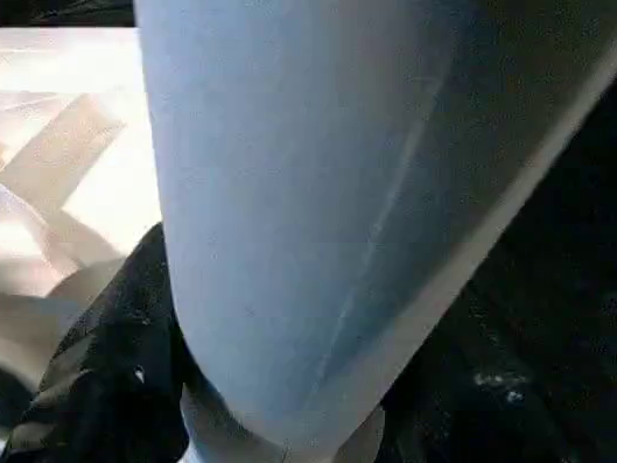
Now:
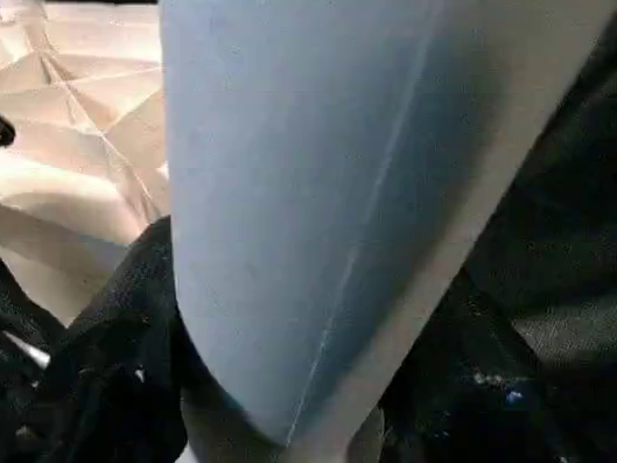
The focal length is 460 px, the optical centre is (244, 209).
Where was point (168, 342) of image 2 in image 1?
on the gripper
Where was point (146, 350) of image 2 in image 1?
on the gripper
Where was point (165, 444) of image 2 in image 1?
on the gripper
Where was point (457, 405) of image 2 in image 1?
on the gripper
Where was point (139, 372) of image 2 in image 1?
on the gripper
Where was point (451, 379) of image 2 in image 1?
on the gripper
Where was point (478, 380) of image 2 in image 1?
on the gripper
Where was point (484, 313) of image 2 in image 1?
on the gripper
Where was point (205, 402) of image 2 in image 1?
on the gripper
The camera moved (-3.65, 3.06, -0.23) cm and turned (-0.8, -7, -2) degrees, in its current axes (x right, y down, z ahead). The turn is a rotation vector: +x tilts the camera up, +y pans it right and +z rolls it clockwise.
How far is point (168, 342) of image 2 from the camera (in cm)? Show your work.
In image 1: it moves with the camera, so can't triangulate
Depth by eye ≈ 7.1 cm
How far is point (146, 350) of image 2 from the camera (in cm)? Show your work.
In image 1: it moves with the camera, so can't triangulate
Depth by eye ≈ 6.7 cm
